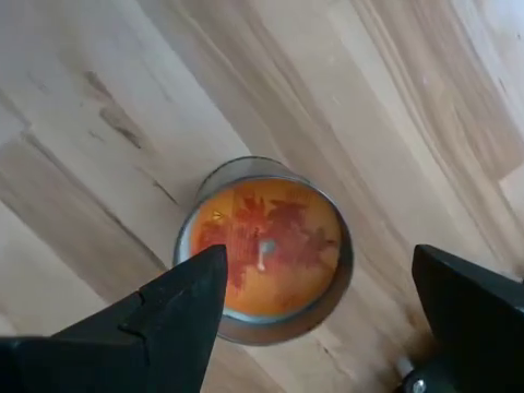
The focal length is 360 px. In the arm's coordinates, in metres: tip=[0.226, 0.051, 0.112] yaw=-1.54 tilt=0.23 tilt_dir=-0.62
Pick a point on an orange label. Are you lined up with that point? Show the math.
Orange label: at (269, 217)
Going straight down, the gripper lands at: (302, 217)
Offset right in the image ≈ -0.015 m
Offset up in the image ≈ -0.001 m
Image right, in the arm's axes = (cos(yaw), sin(yaw)) = (cos(-1.54), sin(-1.54)) = (0.031, -1.000)
Image up, in the arm's axes = (-sin(yaw), cos(yaw)) = (1.000, 0.031)
Move = offset right × image right + offset up × image up = -0.015 × (0.031, -1.000) + (-0.001) × (1.000, 0.031) = (-0.001, 0.015) m
New position = tip + move = (0.226, 0.051) + (-0.001, 0.015) = (0.225, 0.066) m
Length of the move = √((-0.001)² + 0.015²) = 0.015 m
Lined up (within 0.02 m)? 0.015 < 0.02, so yes
